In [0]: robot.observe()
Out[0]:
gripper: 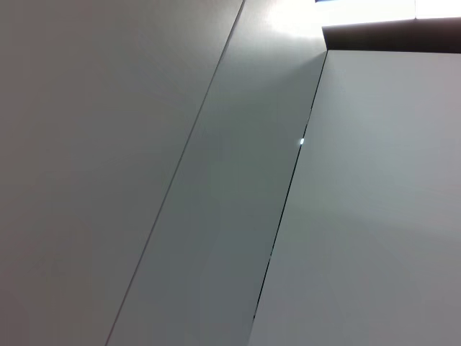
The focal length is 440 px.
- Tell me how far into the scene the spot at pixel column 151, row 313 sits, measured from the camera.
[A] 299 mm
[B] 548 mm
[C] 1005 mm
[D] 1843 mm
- [B] 548 mm
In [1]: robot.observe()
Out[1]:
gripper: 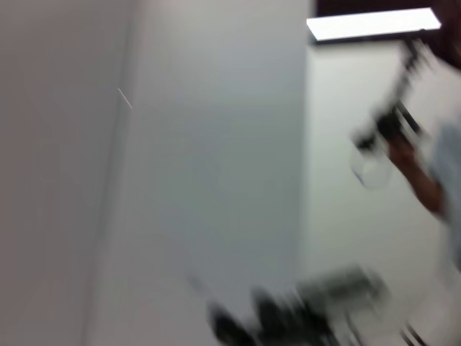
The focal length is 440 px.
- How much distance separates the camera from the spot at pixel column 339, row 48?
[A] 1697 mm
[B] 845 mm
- [A] 1697 mm
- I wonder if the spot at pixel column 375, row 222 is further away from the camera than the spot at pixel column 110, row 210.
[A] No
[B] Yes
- [B] Yes
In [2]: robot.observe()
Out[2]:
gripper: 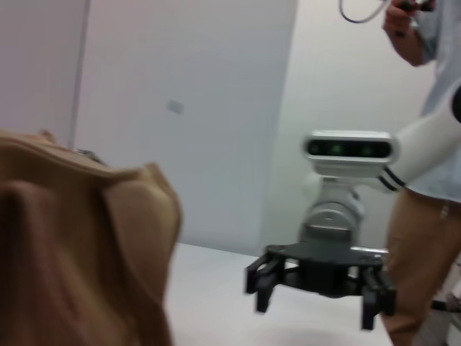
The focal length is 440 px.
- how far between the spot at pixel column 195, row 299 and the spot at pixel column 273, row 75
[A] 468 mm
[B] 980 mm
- [A] 468 mm
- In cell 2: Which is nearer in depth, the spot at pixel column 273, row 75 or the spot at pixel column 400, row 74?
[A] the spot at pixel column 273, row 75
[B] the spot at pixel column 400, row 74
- [A] the spot at pixel column 273, row 75
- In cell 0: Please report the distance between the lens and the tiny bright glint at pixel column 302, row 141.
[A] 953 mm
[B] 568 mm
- [A] 953 mm
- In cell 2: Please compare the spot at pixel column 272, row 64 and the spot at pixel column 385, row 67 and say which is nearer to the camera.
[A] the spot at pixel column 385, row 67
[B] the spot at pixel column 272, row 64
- [B] the spot at pixel column 272, row 64
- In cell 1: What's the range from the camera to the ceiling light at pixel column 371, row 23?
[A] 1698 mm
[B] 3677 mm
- [A] 1698 mm
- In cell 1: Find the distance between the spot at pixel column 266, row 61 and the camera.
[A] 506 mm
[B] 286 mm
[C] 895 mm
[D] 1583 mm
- [C] 895 mm
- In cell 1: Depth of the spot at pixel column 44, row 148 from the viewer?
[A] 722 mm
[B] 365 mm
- [A] 722 mm
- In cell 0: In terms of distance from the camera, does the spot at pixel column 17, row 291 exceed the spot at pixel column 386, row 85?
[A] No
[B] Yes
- [A] No
